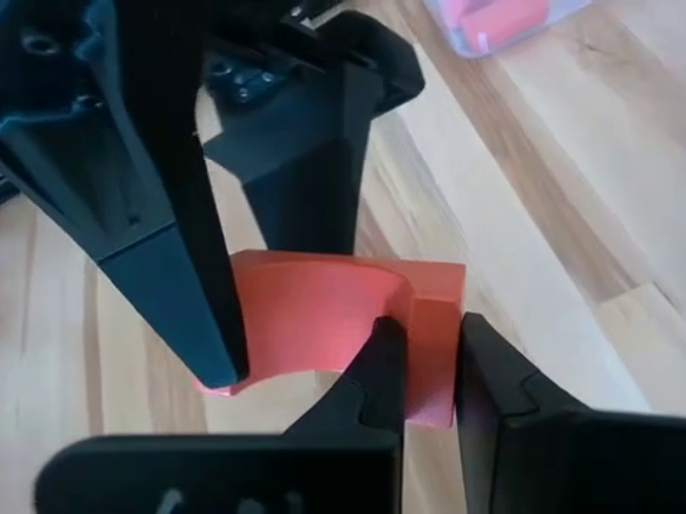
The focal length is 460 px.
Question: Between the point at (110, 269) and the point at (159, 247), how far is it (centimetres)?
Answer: 1.5 centimetres

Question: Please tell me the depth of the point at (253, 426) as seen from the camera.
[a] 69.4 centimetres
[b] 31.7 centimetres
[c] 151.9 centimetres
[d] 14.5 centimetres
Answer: [b]

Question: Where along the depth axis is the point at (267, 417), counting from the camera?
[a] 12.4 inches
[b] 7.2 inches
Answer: [a]

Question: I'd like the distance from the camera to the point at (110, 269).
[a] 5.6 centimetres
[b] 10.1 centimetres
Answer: [b]

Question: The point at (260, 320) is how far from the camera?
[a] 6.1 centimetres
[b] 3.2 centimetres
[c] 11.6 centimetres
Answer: [c]

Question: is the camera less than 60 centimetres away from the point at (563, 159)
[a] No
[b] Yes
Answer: [b]

